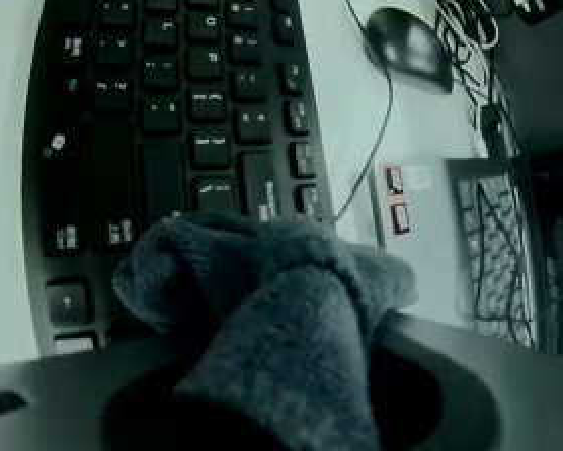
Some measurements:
Between the spot at pixel <90, 170> and the spot at pixel <495, 298>, the object deeper in the scene is the spot at pixel <495, 298>.
The actual distance between the spot at pixel <422, 183> and the spot at pixel <90, 170> is close to 195 millimetres.
Of the two, the spot at pixel <296, 108> and the spot at pixel <393, 87>, the one nearest the camera is the spot at pixel <296, 108>.
